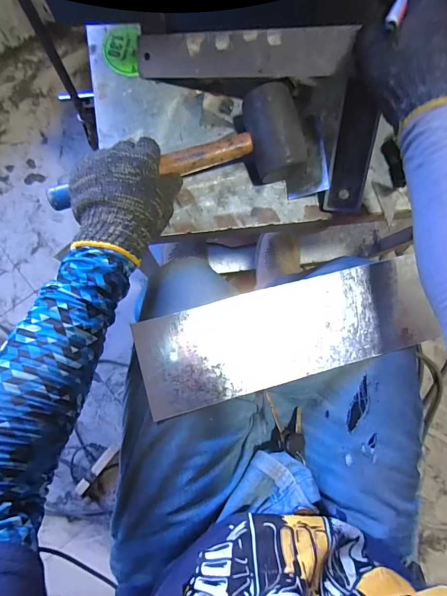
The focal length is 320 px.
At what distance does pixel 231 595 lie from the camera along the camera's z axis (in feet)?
0.914

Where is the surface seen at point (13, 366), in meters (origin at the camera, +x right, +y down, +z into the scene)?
(-0.164, 0.053, 0.251)

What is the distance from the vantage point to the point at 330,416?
1.249 ft

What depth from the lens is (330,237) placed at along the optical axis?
2.747 feet

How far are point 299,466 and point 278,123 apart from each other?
15.40 inches

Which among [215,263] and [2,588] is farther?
[215,263]

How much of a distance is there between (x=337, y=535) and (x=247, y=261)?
1.960 ft

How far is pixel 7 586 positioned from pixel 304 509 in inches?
10.70

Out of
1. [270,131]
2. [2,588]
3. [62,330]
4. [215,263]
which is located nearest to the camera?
[2,588]

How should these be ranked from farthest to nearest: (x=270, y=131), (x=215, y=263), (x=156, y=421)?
(x=215, y=263) > (x=270, y=131) > (x=156, y=421)

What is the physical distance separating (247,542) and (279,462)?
0.084 metres

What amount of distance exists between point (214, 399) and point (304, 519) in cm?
15.8

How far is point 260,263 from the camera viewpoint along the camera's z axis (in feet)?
2.548

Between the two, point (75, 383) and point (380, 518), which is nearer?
point (75, 383)

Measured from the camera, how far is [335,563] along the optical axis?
310mm

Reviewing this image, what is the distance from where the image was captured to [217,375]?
13.24 inches

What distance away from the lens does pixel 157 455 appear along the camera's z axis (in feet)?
1.093

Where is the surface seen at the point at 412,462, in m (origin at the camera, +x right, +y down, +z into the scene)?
(0.213, 0.186, 0.363)

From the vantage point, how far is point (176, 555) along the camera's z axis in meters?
0.328

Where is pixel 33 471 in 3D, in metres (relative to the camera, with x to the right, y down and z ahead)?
(-0.143, 0.130, 0.242)

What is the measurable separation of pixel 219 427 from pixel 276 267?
1.578ft

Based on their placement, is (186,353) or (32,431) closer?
(32,431)

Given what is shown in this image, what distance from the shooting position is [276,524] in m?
0.332
